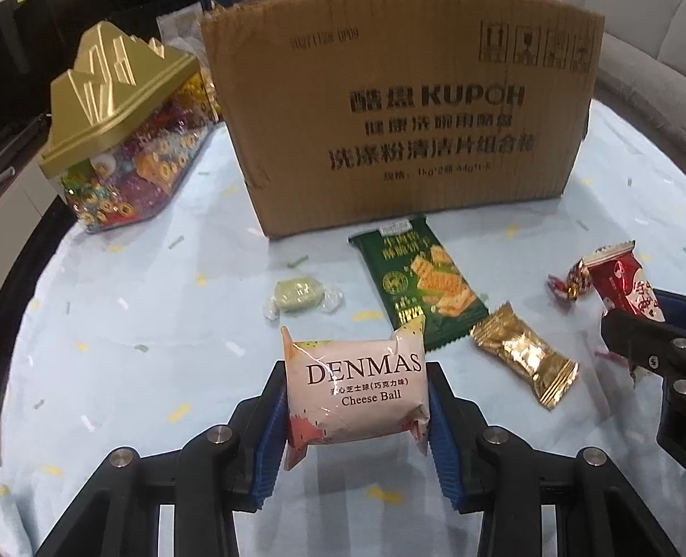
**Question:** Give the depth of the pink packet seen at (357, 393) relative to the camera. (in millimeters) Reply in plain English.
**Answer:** The distance between the lens and the pink packet seen at (357, 393) is 95 millimeters.

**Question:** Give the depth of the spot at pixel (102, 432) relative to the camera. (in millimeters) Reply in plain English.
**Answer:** The distance between the lens and the spot at pixel (102, 432) is 154 millimeters.

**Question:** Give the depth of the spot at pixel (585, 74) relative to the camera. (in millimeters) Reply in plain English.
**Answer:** The distance between the lens and the spot at pixel (585, 74) is 144 millimeters.

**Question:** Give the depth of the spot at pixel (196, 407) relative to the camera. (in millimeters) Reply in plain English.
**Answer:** The distance between the lens and the spot at pixel (196, 407) is 162 millimeters.

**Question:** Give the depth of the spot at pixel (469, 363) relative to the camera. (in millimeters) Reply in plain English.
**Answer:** The distance between the lens and the spot at pixel (469, 363) is 160 millimeters.

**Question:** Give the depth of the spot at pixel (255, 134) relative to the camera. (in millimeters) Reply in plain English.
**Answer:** The distance between the lens and the spot at pixel (255, 134) is 169 millimeters.

